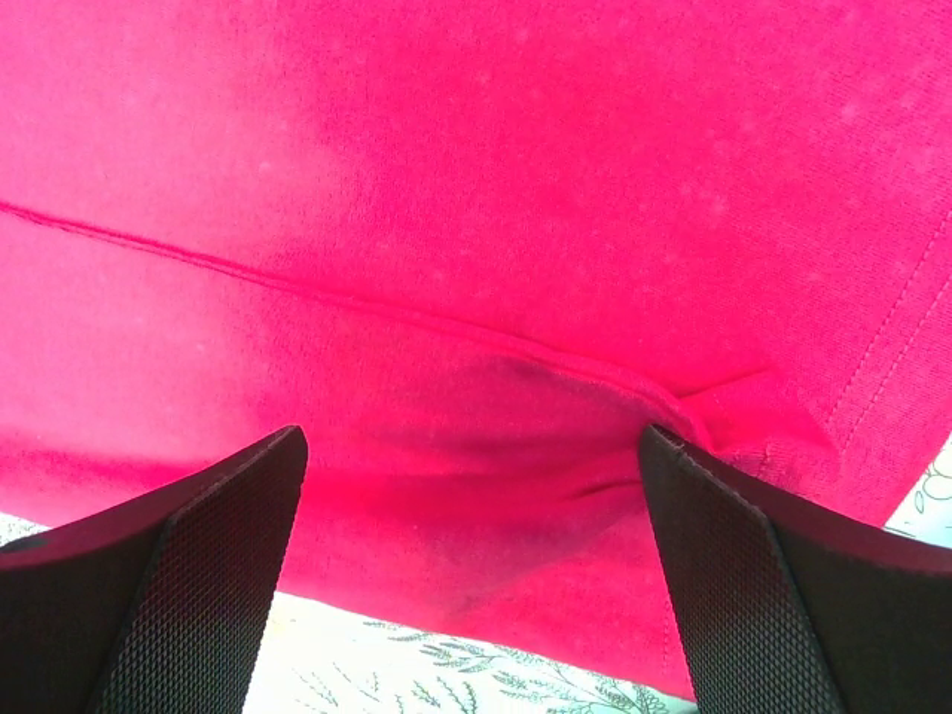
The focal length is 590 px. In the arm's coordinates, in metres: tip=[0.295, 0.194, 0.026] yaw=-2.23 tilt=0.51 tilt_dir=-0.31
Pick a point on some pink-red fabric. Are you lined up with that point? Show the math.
Pink-red fabric: pixel (481, 238)
Going straight down, the gripper lands at: (477, 422)
Error right in the picture ≈ 0.000 m
Error up in the picture ≈ 0.049 m
Picture right, in the arm's axes = (cos(yaw), sin(yaw)) = (cos(-2.23), sin(-2.23)) = (-0.612, -0.790)
Picture up, in the arm's axes = (-sin(yaw), cos(yaw)) = (0.790, -0.612)
Move = error right * picture right + error up * picture up = 0.000 * (-0.612, -0.790) + 0.049 * (0.790, -0.612) = (0.039, -0.030) m
Target = tip + move = (0.295, 0.194) + (0.039, -0.030) = (0.334, 0.164) m
Length of the move = sqrt(0.039^2 + (-0.030)^2) = 0.049 m
Lined up (within 0.02 m)? 0.049 >= 0.02, so no
